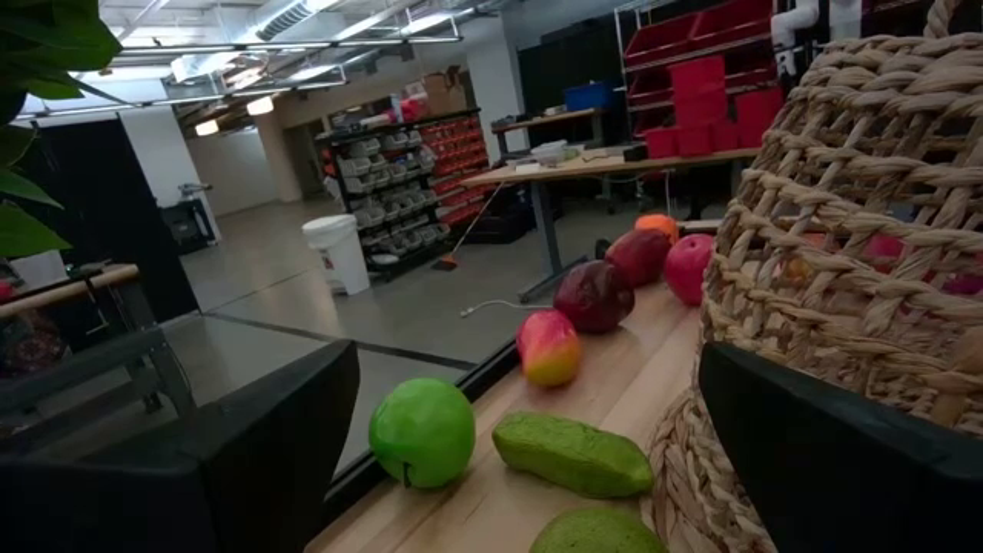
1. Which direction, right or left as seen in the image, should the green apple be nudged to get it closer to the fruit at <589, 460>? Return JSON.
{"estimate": "right"}
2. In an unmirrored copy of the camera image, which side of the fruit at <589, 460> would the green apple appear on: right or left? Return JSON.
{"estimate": "left"}
